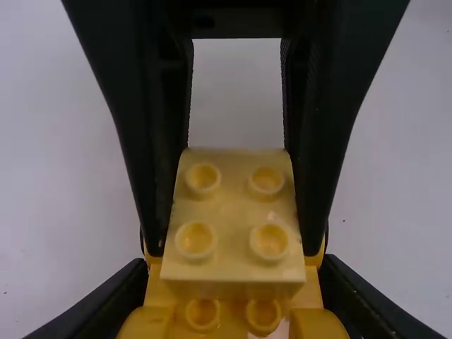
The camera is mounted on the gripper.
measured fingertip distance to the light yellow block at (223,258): 3cm
